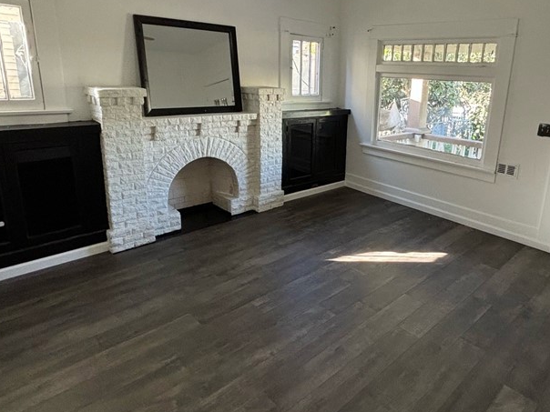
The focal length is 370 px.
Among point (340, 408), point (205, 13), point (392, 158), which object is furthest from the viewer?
point (392, 158)

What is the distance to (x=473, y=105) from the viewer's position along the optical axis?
3603 mm

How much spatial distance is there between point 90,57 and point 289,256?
2.38m

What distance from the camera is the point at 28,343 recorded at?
255 cm

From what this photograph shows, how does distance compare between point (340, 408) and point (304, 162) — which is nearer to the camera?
point (340, 408)

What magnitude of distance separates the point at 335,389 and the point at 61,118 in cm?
294

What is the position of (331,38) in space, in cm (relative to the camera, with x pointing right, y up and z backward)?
(78, 225, -462)

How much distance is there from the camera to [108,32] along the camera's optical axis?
329cm

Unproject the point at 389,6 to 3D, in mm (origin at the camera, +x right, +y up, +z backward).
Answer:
(1377, 2405, -3988)

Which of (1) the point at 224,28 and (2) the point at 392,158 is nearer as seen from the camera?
(1) the point at 224,28

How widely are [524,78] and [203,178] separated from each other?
3606 millimetres

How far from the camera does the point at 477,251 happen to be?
327 cm

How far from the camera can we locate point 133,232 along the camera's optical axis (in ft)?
11.9

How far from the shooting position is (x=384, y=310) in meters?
2.58

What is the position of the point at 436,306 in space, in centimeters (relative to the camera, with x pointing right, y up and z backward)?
(118, -72, -257)

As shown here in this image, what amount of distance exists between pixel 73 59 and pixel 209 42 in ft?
3.93

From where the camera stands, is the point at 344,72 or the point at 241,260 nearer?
the point at 241,260

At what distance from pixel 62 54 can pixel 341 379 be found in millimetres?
3170

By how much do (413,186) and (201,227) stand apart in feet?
8.16

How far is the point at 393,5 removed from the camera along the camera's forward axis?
394 cm

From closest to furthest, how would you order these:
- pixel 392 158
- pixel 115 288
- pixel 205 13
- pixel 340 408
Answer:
pixel 340 408, pixel 115 288, pixel 205 13, pixel 392 158

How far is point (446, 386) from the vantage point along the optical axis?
197 centimetres

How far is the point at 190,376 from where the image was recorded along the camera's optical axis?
7.20 feet
